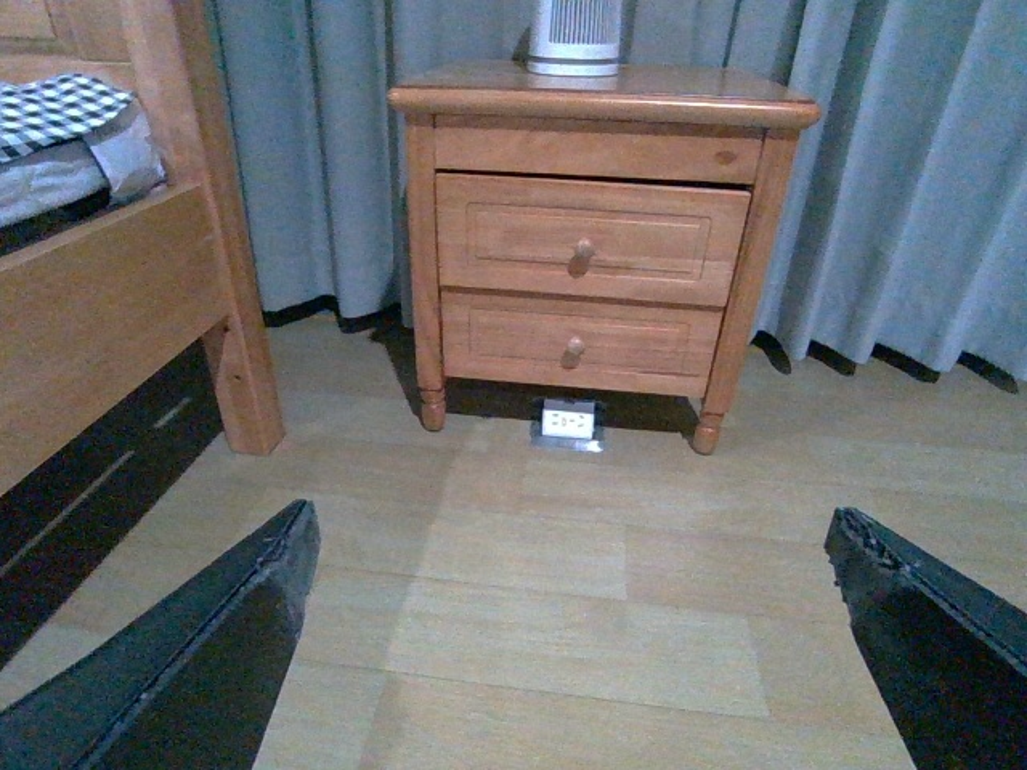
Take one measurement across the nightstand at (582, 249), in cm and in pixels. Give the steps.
Physical size ≈ 44.3 cm
Opposite edges: (410, 234), (765, 266)
Size in pixels = √((765 − 410)² + (266 − 234)²) = 356 px
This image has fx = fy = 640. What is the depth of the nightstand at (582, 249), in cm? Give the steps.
Distance from the camera = focal length × physical size ÷ size in pixels = 640 × 44.3 ÷ 356 = 79.6 cm
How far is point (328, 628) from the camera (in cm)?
69.1
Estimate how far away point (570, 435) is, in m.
1.006
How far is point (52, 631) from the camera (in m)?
0.668
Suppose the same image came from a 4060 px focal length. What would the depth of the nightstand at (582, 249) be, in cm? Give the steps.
Distance from the camera = focal length × physical size ÷ size in pixels = 4060 × 44.3 ÷ 356 = 505.2 cm
